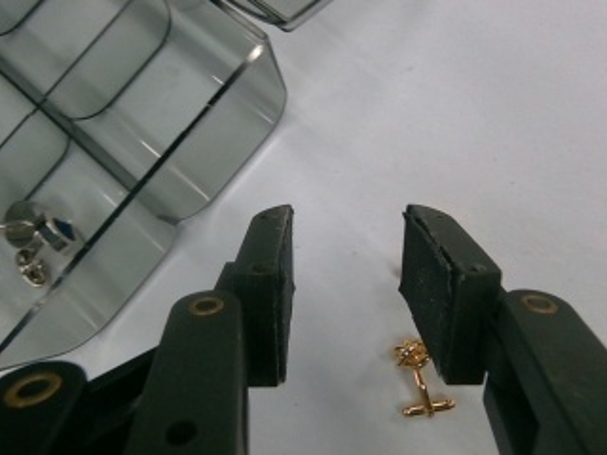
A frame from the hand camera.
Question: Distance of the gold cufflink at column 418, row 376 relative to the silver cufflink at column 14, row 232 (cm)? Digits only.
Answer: 16.0

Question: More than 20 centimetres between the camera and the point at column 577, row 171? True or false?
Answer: False

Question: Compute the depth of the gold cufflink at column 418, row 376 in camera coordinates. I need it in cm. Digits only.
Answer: 13.4

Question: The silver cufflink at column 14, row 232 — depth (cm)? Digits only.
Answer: 16.5

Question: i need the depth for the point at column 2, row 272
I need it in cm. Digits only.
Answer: 16.3

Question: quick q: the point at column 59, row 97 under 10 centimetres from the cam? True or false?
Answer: False

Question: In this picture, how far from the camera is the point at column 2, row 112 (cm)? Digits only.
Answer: 17.6

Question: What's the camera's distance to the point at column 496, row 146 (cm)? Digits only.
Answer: 14.4

